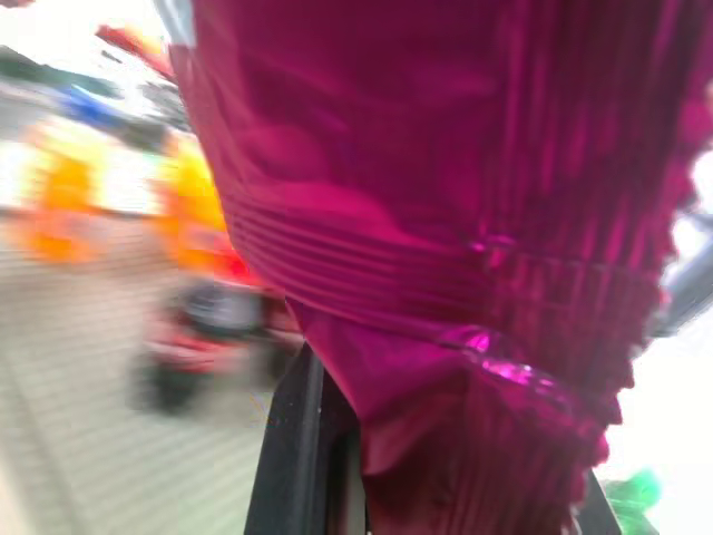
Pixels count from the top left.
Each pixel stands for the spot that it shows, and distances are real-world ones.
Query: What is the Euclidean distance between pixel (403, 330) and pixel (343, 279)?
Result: I'd say 1.1 cm.
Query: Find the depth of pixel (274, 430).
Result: That's 6.6 cm.
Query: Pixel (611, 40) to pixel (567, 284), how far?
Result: It comes to 2.9 cm.
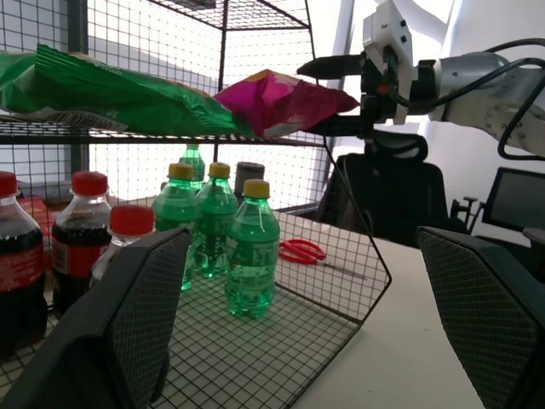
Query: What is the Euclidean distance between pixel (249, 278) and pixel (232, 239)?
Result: I'd say 4.8 cm.
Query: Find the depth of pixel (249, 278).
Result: That's 38.1 cm.
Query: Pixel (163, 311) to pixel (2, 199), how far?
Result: It comes to 27.0 cm.
